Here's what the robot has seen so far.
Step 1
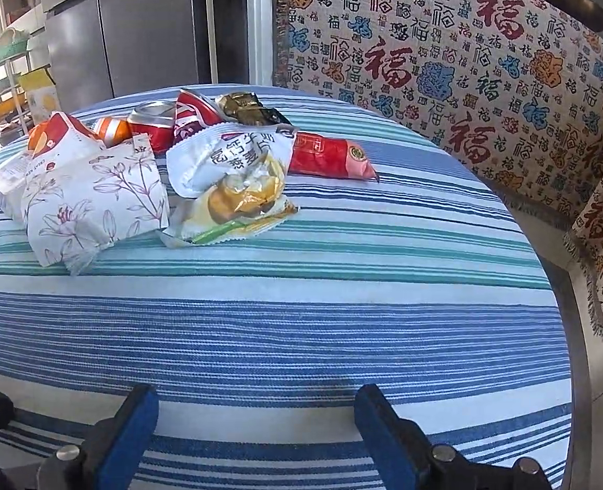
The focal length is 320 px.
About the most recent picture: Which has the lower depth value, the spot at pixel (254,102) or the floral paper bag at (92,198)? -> Pretty sure it's the floral paper bag at (92,198).
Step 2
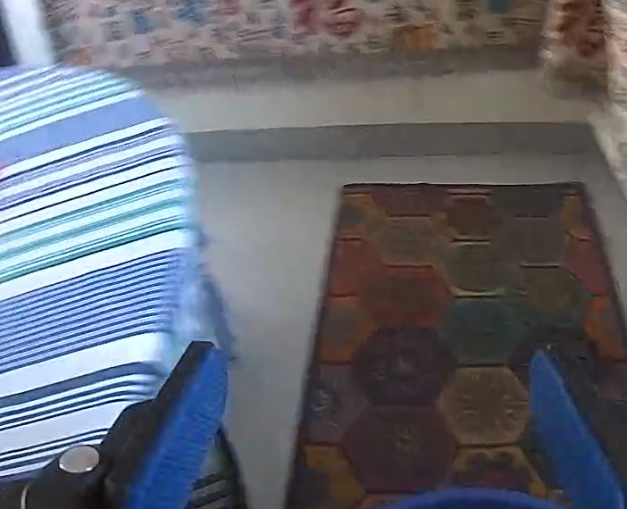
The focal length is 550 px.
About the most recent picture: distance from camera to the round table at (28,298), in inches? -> About 10.8 inches.
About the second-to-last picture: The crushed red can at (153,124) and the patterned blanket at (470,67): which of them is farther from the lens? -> The patterned blanket is the farther one.
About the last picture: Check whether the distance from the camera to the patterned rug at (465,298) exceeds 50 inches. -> No
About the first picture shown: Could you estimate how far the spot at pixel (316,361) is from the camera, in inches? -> It's 5.1 inches away.
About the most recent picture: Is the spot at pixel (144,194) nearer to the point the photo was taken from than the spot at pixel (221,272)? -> Yes
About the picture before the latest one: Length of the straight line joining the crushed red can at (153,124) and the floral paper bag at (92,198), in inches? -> The distance is about 4.8 inches.
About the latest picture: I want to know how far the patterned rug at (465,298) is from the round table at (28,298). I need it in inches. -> About 26.4 inches apart.
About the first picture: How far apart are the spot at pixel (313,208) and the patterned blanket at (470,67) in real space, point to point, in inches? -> Approximately 27.4 inches.
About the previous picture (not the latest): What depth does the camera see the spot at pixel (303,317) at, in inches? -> Its depth is about 5.7 inches.
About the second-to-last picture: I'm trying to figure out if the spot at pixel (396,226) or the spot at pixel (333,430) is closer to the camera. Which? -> That's the spot at pixel (333,430).
